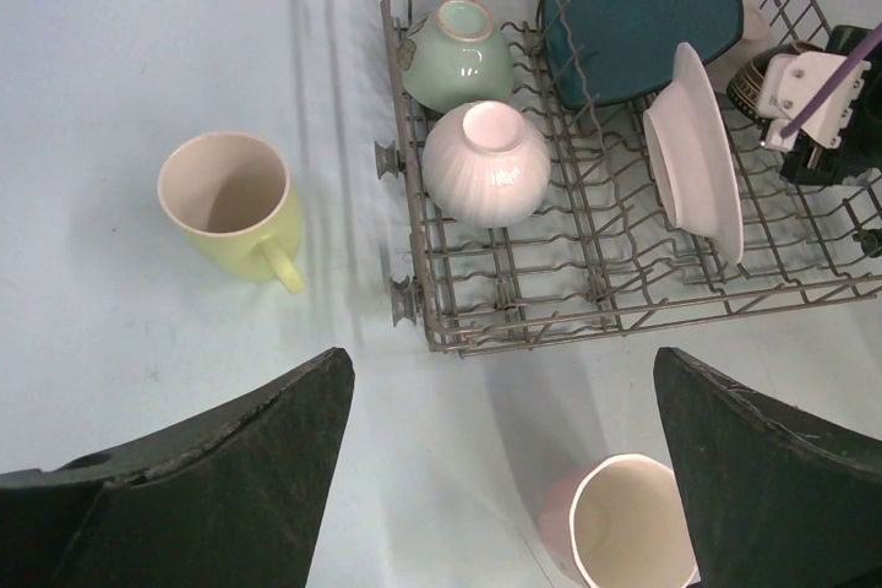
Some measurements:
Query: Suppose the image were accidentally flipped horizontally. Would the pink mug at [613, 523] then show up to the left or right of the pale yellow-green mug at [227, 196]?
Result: left
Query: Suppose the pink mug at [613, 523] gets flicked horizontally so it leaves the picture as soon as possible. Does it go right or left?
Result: right
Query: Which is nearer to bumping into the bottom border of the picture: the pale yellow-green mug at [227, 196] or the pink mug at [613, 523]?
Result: the pink mug
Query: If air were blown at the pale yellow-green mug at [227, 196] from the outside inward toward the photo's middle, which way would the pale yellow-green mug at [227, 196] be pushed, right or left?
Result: right
